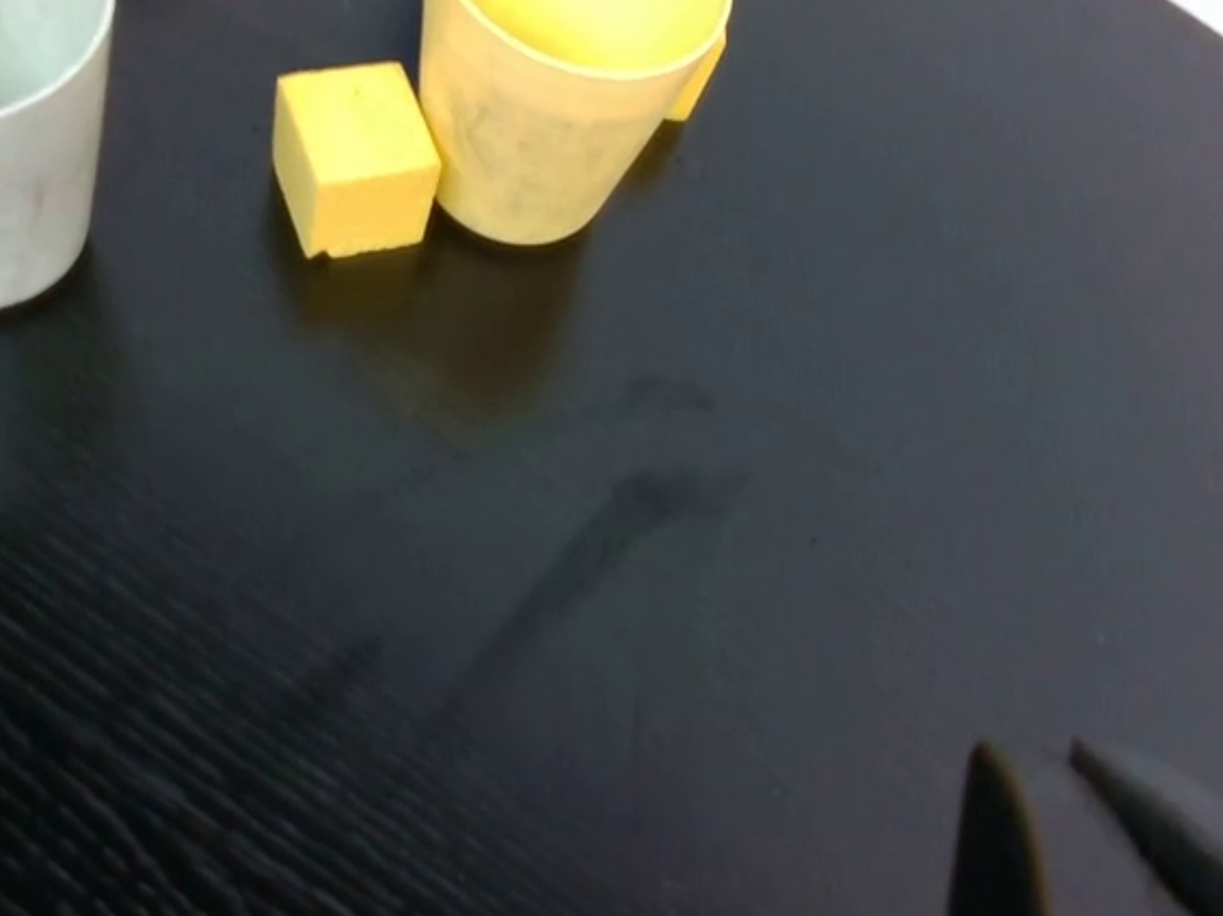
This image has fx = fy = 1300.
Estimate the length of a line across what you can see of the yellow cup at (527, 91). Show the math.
Physical size ≈ 7.4 cm
Edges: (420, 91), (681, 91)
Size in the image = 681 − 420 = 261 px
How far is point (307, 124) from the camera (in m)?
0.36
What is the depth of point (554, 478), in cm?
36.5
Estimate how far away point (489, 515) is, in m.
0.35
